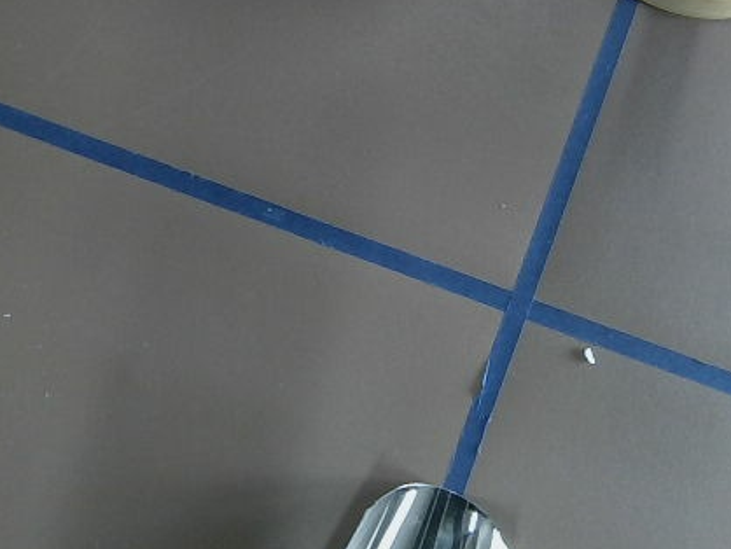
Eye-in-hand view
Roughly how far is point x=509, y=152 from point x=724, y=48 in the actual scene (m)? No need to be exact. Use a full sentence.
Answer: Measured point to point, point x=509, y=152 and point x=724, y=48 are 0.12 m apart.
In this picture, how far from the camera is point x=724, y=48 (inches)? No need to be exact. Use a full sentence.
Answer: From where the picture was taken, point x=724, y=48 is about 15 in away.
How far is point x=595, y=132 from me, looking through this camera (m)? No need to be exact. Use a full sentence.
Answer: Point x=595, y=132 appears at a camera distance of 0.37 m.
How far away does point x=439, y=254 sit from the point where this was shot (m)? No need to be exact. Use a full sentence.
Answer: In camera coordinates, point x=439, y=254 has a depth of 0.37 m.
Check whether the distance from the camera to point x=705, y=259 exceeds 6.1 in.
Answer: yes
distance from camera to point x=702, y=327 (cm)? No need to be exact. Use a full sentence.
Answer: The range from the camera to point x=702, y=327 is 37 cm.
